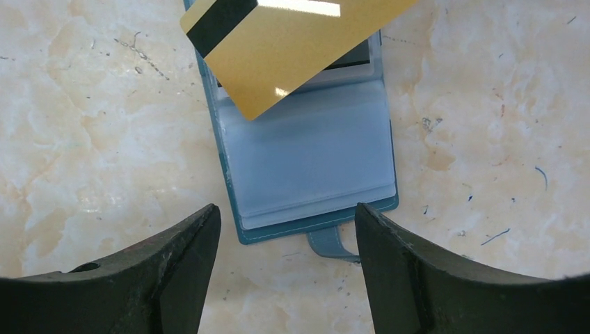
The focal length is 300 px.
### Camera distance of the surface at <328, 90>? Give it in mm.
roughly 168 millimetres

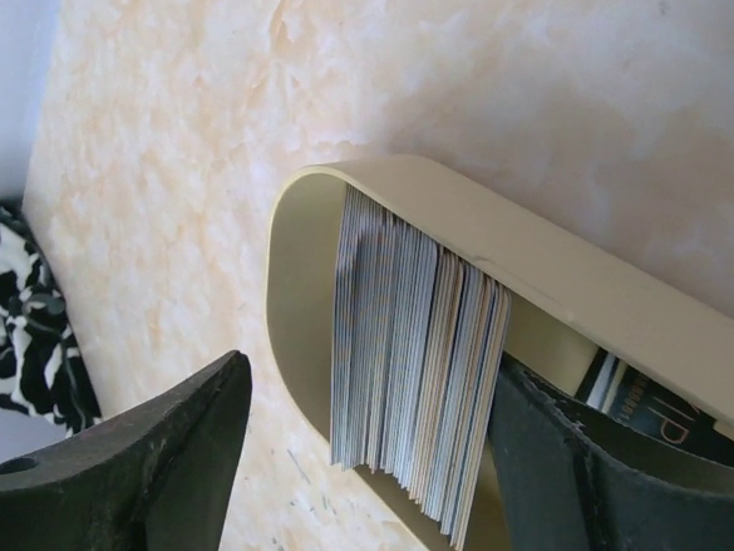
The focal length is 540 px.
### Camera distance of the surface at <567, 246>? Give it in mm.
roughly 134 millimetres

